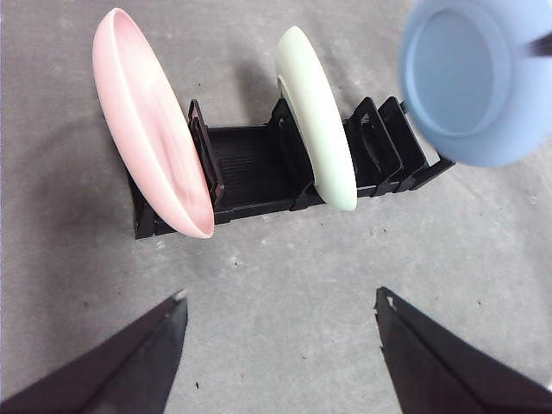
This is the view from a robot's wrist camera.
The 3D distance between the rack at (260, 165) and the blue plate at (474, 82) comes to two hundred forty-eight millimetres.
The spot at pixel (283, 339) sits four hundred eleven millimetres from the camera.
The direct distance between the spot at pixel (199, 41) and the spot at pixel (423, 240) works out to four hundred sixteen millimetres.
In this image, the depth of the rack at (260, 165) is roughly four hundred eighty-seven millimetres.
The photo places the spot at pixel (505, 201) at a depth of six hundred sixty-one millimetres.
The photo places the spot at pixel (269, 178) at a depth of four hundred eighty-four millimetres.
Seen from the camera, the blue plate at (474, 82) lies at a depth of three hundred sixty-eight millimetres.
